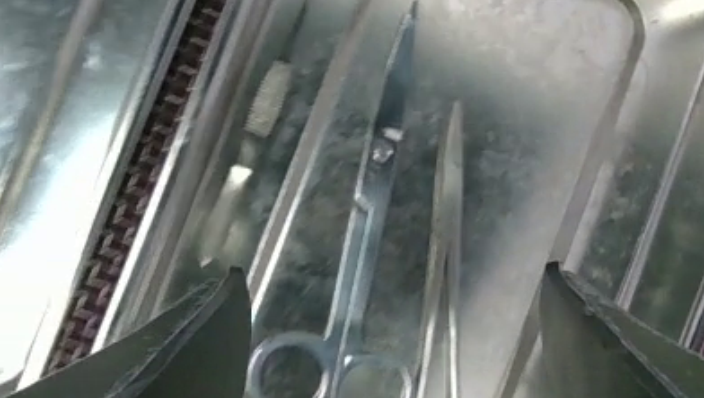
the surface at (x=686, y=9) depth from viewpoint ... 0.259 metres
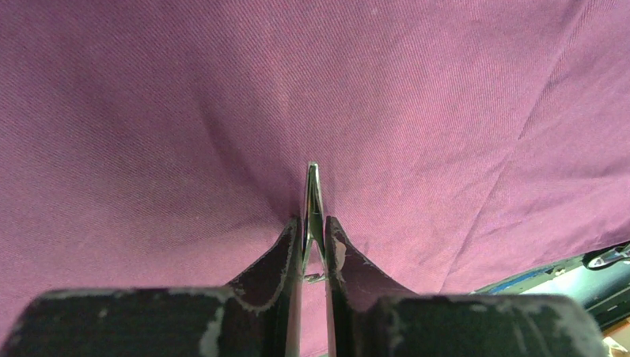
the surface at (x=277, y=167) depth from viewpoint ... 0.121 metres
